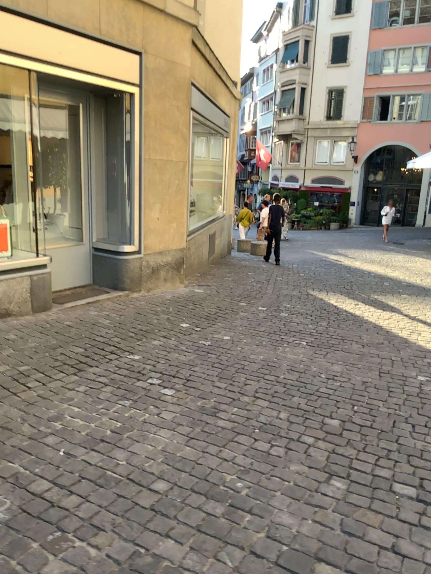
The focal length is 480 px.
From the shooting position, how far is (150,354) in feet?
12.7

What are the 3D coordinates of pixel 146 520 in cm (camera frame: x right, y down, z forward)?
(-28, 97, 193)

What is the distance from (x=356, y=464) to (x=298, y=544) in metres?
0.72

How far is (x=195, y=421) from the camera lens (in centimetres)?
279

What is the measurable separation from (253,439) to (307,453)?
300 mm

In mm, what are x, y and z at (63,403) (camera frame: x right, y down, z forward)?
(-926, 751, 2904)

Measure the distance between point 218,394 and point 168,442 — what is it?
0.73 metres

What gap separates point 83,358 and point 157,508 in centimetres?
187

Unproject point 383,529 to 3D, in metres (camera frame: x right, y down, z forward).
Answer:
(0.70, 1.03, 1.97)

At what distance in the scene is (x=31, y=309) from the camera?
4805mm

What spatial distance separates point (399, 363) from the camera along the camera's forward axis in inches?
161

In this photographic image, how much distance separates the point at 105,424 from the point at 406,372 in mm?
2495

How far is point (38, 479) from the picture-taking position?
7.03ft

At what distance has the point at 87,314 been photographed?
15.9ft

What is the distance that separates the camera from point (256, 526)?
1.94 meters

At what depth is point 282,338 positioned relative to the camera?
180 inches

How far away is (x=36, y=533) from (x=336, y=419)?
184 centimetres

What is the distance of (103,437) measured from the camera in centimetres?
254
